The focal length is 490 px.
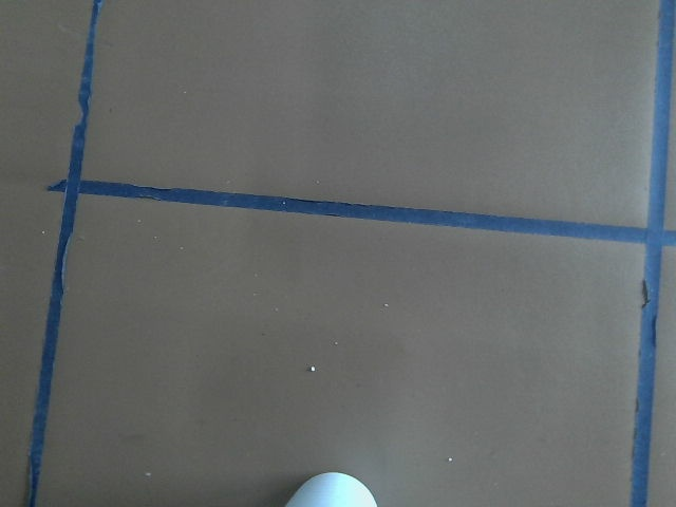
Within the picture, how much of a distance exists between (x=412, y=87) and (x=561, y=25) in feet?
0.35

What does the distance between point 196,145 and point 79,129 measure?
89 mm

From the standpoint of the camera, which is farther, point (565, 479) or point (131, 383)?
point (131, 383)

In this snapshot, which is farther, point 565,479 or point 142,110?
point 142,110

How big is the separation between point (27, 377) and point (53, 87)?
0.21 metres

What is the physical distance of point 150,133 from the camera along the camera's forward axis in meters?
0.35

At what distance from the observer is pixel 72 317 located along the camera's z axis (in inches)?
13.58

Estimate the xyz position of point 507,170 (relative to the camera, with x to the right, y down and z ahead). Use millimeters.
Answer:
(113, -55, 327)

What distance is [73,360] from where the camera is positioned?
34.3cm

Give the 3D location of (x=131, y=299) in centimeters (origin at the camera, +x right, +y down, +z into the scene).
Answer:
(-14.6, 3.3, 34.2)

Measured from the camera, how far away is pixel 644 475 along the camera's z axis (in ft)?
1.01

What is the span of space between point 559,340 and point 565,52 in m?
0.19

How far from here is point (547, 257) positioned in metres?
0.32

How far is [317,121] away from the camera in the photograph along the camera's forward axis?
340mm

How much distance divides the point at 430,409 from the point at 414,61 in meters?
0.23

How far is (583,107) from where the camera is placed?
12.83 inches

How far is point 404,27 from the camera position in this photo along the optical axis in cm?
33.9

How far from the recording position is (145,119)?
0.35 metres

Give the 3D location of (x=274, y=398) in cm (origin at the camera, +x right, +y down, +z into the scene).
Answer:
(-4.4, 9.9, 33.0)

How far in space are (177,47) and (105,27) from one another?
58 millimetres

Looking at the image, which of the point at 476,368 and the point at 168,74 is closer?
the point at 476,368
